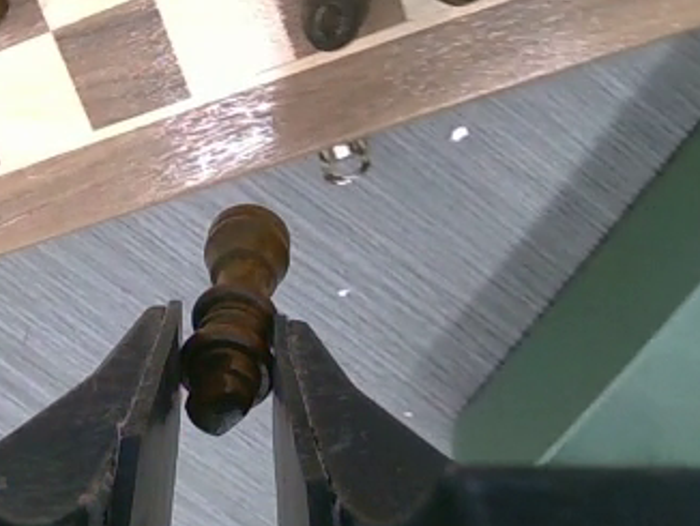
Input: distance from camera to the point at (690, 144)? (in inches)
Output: 9.8 inches.
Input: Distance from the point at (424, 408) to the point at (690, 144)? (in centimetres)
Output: 11.6 centimetres.
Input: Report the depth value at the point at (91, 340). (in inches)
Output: 11.1 inches.
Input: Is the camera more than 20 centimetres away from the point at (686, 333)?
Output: Yes.
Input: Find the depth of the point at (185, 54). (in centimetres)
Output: 22.2 centimetres.
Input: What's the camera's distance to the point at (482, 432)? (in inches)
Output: 10.5 inches.
